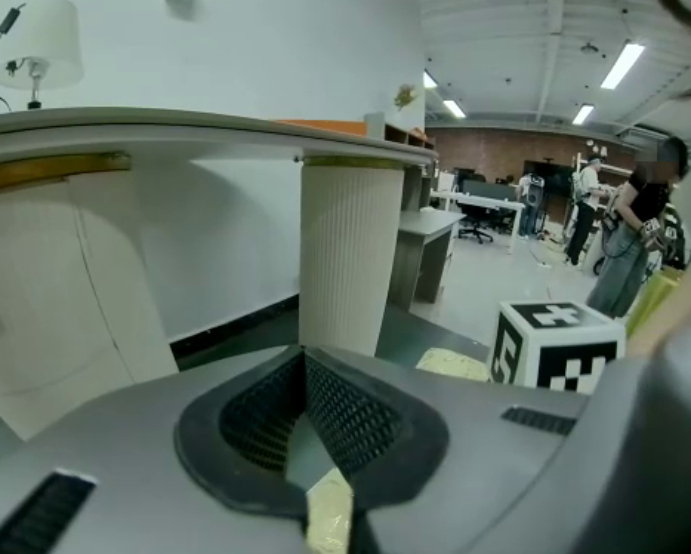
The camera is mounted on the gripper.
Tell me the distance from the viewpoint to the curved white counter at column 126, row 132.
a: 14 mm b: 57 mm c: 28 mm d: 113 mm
d

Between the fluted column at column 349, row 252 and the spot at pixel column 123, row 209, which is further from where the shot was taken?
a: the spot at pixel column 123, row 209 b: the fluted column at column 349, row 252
b

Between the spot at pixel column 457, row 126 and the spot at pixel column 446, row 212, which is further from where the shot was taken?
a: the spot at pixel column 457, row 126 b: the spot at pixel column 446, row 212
a

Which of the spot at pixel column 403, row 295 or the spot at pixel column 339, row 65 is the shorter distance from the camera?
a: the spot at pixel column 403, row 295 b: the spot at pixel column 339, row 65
b

